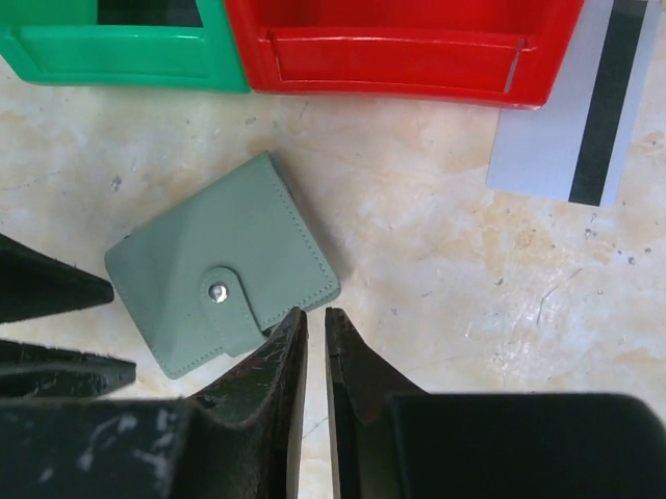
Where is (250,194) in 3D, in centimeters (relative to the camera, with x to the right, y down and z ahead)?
(-3.9, -2.6, 21.3)

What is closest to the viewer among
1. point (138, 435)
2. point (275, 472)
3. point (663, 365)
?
point (138, 435)

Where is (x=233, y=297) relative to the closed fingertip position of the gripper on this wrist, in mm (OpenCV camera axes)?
(-42, 2, 65)

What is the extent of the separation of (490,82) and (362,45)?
0.050 m

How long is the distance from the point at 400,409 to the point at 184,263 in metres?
0.196

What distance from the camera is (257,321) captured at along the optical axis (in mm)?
215

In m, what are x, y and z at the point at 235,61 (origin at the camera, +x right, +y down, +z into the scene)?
(-0.040, -0.077, 0.183)

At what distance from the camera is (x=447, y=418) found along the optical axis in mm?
33

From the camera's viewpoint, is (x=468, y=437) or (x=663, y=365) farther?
(x=663, y=365)

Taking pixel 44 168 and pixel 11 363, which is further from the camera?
pixel 44 168

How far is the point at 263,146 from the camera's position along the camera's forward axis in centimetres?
22.6

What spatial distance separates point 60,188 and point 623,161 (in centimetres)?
28.7

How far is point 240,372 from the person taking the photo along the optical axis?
0.090 m

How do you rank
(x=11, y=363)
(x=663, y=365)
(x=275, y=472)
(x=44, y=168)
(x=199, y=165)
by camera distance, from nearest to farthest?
(x=275, y=472) → (x=11, y=363) → (x=663, y=365) → (x=199, y=165) → (x=44, y=168)

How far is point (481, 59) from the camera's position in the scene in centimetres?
16.4

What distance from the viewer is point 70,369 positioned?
173 millimetres

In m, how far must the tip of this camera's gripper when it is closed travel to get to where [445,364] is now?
0.095

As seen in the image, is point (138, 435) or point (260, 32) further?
point (260, 32)

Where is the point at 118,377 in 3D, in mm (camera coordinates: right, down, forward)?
(-93, 55, 192)

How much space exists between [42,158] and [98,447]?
0.278m

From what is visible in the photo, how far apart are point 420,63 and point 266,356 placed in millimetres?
126

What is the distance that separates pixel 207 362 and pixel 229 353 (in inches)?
0.53

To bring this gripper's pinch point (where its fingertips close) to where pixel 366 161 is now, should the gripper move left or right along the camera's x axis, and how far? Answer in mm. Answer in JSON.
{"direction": "right", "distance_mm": 21}

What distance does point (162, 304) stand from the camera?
22.4cm

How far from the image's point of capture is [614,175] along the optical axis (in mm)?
193

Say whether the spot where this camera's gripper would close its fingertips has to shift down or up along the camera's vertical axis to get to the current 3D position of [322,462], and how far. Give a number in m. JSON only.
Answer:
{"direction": "down", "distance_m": 0.089}

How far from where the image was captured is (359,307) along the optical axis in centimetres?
22.2
